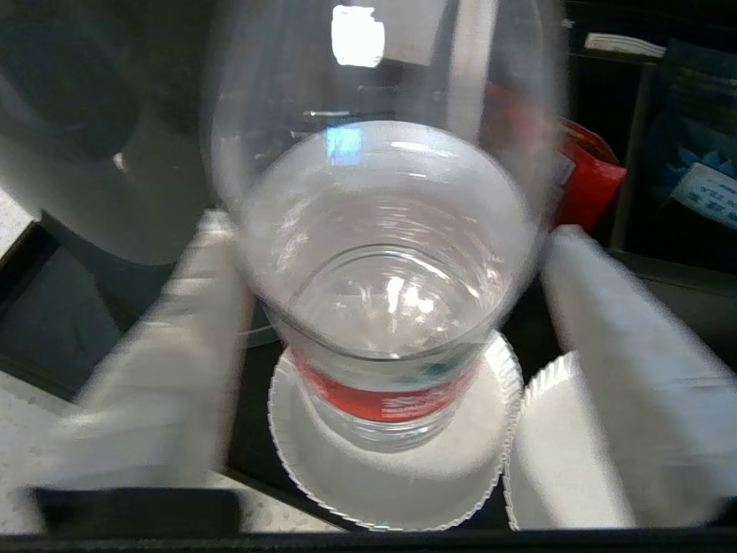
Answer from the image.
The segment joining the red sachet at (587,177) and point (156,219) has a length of 6.0 inches.
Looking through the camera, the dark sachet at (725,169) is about 6.5 inches away.
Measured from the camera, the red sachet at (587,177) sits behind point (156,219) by 1.3 inches.
